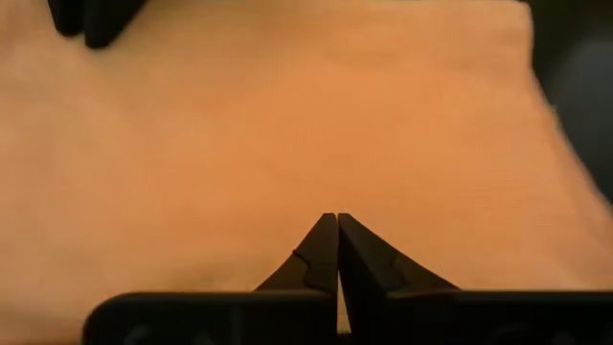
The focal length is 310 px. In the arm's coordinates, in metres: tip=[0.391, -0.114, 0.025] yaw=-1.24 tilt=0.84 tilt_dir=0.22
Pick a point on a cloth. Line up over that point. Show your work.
Cloth: pixel (335, 144)
Where the gripper would land: (323, 250)
Offset right in the picture ≈ 0.007 m
Offset up in the picture ≈ 0.055 m
Picture right, in the arm's axes = (cos(yaw), sin(yaw)) = (cos(-1.24), sin(-1.24)) = (0.325, -0.946)
Picture up, in the arm's axes = (-sin(yaw), cos(yaw)) = (0.946, 0.325)
Move = offset right * picture right + offset up * picture up = 0.007 * (0.325, -0.946) + 0.055 * (0.946, 0.325) = (0.054, 0.011) m
Goal = tip + move = (0.391, -0.114) + (0.054, 0.011) = (0.445, -0.103) m
Distance to move = sqrt(0.054^2 + 0.011^2) = 0.055 m
Lined up before moving (within 0.02 m)? 0.055 >= 0.02, so no
